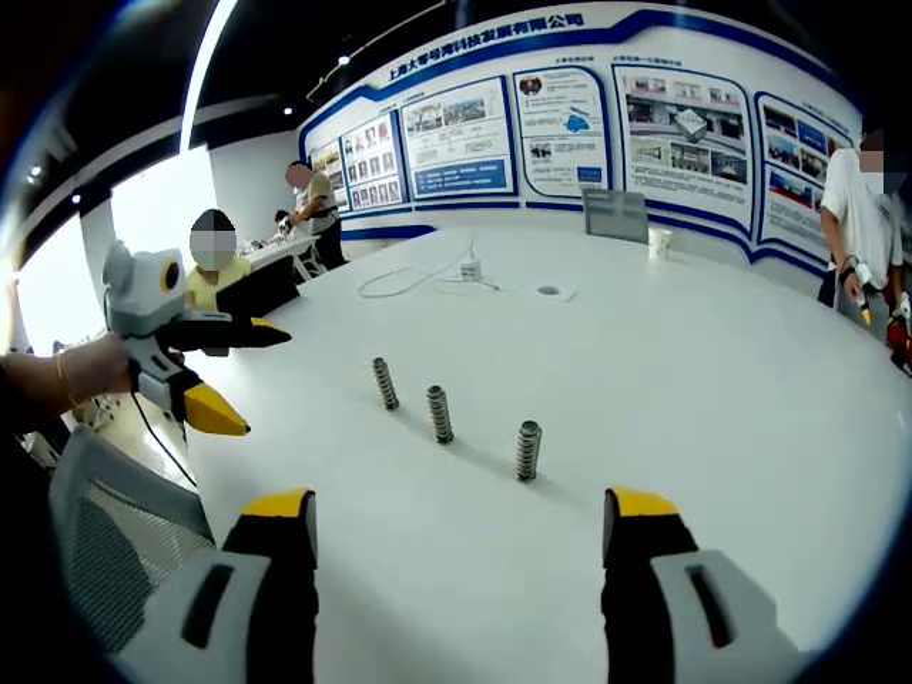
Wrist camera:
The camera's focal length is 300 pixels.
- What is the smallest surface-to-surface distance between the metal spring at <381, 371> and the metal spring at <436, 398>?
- 2.6 inches.
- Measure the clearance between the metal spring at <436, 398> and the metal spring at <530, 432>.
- 2.6 inches.
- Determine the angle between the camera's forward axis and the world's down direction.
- 60 degrees.
